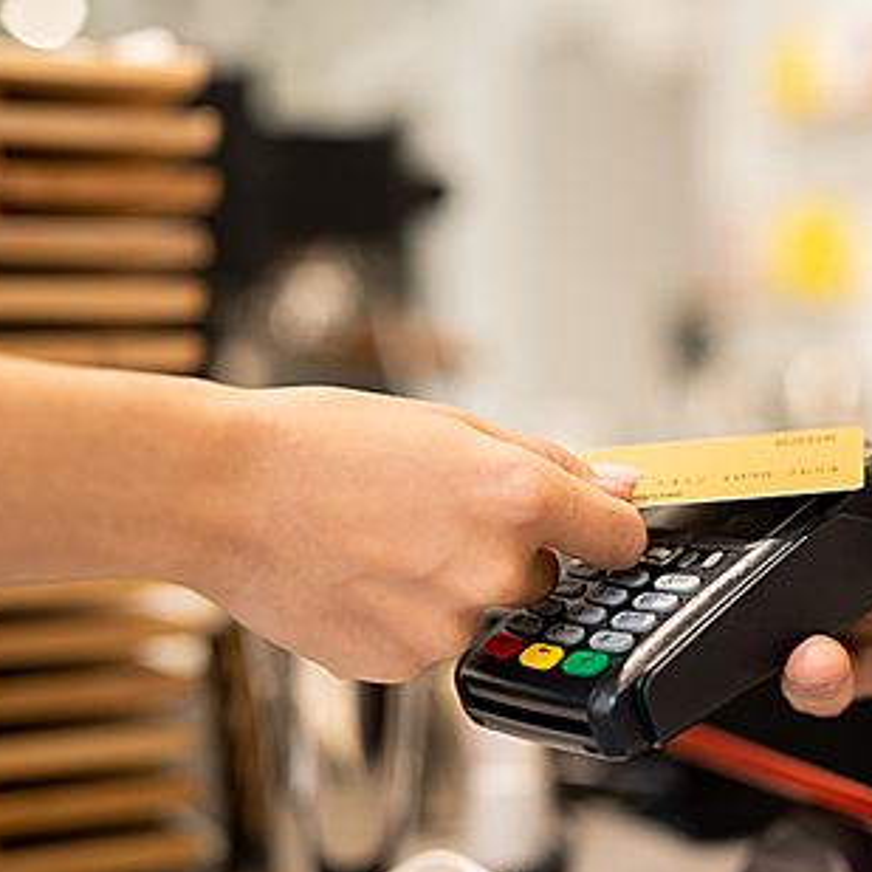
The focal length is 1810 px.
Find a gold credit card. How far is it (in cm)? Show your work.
Location: (743, 467)
Endpoints: (588, 461), (864, 458)
Size in pixels = sqrt((864 - 588)**2 + (461 - 458)**2) = 276 px
Physical size ~ 7.5 cm
Distance from the camera = focal length * physical size / size in pixels = 1810 * 7.5 / 276 = 49.2 cm
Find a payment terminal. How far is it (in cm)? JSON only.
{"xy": [698, 613], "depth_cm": 46.1}
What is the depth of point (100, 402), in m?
0.41
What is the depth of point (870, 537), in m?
0.50
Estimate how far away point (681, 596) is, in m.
0.47
